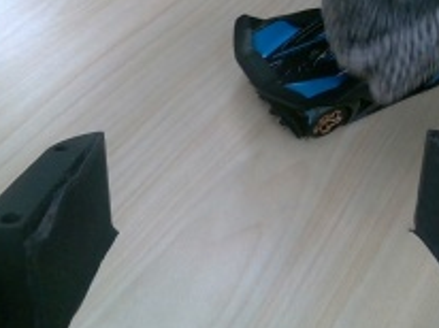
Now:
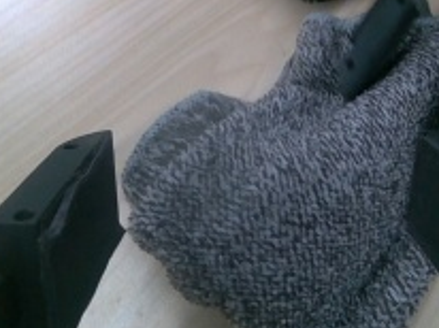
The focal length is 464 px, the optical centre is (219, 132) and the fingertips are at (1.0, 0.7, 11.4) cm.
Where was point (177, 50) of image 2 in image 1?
[169, 215]
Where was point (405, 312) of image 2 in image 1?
out of view
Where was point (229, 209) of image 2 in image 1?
out of view
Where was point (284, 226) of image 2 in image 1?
out of view
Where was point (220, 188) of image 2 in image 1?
out of view
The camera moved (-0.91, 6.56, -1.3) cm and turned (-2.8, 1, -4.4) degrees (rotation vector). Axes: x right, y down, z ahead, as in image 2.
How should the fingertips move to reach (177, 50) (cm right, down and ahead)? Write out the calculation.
Match in image 1: (169, 215)
Lens distortion: small
With the camera's turn undone = (169, 215) rotated by (2.8, -1, 4.4) degrees = (156, 188)
Parallax in y = 188 - 50 = 138 px
Pixels from centre = 188 - 132 = 56 px
Depth = (focal length * move down - pixels from centre * move ahead) / parallax = (464 * 6.56 - 56 * (-1.3)) / 138 = (3043.84 - (-72.8)) / 138 = 3116.64 / 138 = 22.6 cm
Right of the camera = (x - centre x) * depth / focal length = (177 - 219) * 22.6 / 464 = -2.0 cm
Down from the camera = (y - centre y) * depth / focal length = (50 - 132) * 22.6 / 464 = -4.0 cm
From the fingertips = (right, down, depth) - fingertips = (-2.0, -4.0, 22.6) - (1.0, 0.7, 11.4) = (-3.0, -4.7, 11.2) cm
Between the fingers? no
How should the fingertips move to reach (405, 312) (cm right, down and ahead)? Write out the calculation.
Match in image 1: out of view, so can't triangulate
Estimated depth ~ 15.1 cm
Right of the camera = (x - centre x) * depth / focal length = (405 - 219) * 15.1 / 464 = 6.1 cm
Down from the camera = (y - centre y) * depth / focal length = (312 - 132) * 15.1 / 464 = 5.9 cm
From the fingertips = (right, down, depth) - fingertips = (6.1, 5.9, 15.1) - (1.0, 0.7, 11.4) = (5.1, 5.2, 3.7) cm
Between the fingers? no
